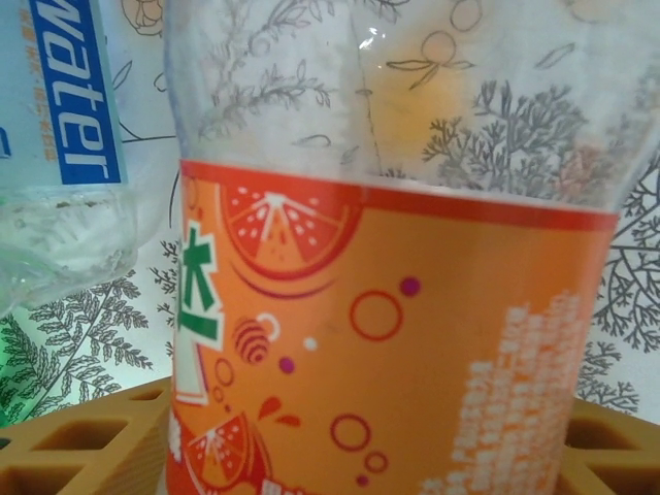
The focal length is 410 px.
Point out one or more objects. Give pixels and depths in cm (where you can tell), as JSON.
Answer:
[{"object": "orange-labelled bottle", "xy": [392, 340], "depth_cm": 4.5}, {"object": "water bottle", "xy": [62, 155]}]

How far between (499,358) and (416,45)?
67 mm

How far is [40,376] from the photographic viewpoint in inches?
4.71

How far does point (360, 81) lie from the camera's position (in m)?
0.088

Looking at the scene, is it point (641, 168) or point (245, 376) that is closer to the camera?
point (245, 376)

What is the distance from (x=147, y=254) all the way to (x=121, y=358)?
0.105 ft

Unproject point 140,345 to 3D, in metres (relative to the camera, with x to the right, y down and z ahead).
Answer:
(-0.052, 0.027, 0.111)

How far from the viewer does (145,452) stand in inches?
2.61

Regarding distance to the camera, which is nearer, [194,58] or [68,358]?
[194,58]

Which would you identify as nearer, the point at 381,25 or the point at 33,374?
the point at 381,25

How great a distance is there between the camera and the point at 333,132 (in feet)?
0.299

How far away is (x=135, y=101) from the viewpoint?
0.099m

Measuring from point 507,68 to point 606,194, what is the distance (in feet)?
0.108

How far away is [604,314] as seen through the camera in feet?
0.283

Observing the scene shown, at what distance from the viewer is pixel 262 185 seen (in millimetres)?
47

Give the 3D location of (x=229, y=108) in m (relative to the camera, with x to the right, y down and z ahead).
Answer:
(-0.024, -0.032, 0.095)

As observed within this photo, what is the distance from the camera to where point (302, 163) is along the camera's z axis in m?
0.094

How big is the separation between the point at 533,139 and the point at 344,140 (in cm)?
4.0
